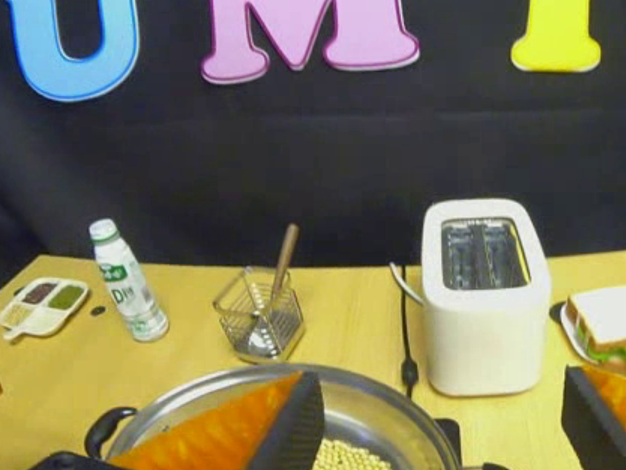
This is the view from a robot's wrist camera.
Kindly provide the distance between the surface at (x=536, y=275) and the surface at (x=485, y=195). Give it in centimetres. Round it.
around 44 cm

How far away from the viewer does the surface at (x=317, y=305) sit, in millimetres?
around 720 mm

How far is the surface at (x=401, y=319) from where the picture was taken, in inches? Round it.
around 26 in

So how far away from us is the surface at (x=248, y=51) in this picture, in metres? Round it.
around 0.75 m

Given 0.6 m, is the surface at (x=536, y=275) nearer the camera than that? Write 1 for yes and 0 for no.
1

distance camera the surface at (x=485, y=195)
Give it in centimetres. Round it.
around 83 cm

